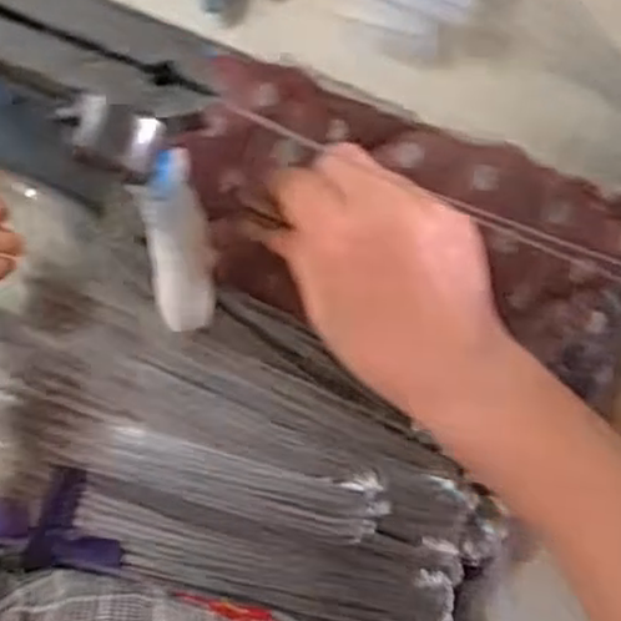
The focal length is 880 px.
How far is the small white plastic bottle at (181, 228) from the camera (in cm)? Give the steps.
Edges: (162, 151), (194, 330)
Actual span ≈ 8.3 cm
Apparent span = √((194 - 162)² + (330 - 151)²) = 182 px
Depth = focal length · actual span / apparent span = 880 · 8.3 / 182 = 40.1 cm
